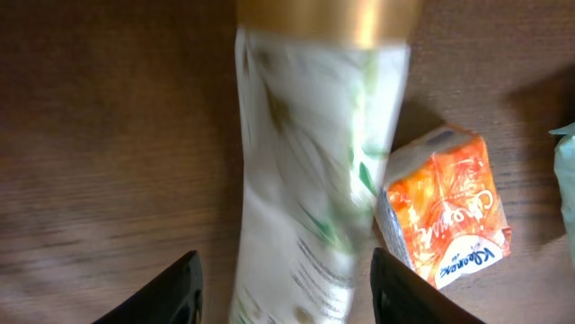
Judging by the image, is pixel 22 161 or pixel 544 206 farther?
pixel 544 206

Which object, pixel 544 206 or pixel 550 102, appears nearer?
pixel 550 102

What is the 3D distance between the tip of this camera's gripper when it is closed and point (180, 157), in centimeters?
7.0

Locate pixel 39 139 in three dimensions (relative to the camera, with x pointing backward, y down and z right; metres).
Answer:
(-0.121, -0.010, -0.105)

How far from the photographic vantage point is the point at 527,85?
0.142 m

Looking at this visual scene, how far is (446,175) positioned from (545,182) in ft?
0.289

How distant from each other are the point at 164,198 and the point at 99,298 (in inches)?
2.72

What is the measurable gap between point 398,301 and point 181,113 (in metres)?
0.106

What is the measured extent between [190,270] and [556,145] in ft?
0.623

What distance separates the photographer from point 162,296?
0.216 feet

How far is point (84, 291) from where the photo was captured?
0.488 ft

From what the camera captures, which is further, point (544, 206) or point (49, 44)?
point (544, 206)

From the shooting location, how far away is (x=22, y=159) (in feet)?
0.405

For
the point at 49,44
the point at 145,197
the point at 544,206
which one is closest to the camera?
the point at 49,44

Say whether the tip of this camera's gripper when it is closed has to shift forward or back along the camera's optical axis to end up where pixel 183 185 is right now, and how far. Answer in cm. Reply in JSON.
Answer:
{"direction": "forward", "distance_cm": 4.1}

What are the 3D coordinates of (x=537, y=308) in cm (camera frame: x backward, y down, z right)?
(-19.9, 10.0, 17.2)

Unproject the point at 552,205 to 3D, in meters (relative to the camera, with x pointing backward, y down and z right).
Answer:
(-0.169, 0.025, 0.155)

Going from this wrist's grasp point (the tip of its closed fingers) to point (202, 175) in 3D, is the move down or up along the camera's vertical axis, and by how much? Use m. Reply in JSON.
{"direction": "up", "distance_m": 0.028}

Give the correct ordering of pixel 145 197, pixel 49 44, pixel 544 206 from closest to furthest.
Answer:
pixel 49 44
pixel 145 197
pixel 544 206

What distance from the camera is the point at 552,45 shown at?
137mm

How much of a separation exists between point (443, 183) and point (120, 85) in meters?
0.140

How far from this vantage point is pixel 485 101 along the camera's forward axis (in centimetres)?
14.2

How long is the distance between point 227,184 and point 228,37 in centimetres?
6.5

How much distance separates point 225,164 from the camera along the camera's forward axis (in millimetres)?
135

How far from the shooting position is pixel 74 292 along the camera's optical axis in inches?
5.83

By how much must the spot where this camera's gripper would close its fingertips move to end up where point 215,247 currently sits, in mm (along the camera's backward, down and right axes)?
(-54, 10, -37)

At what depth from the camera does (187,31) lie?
115mm
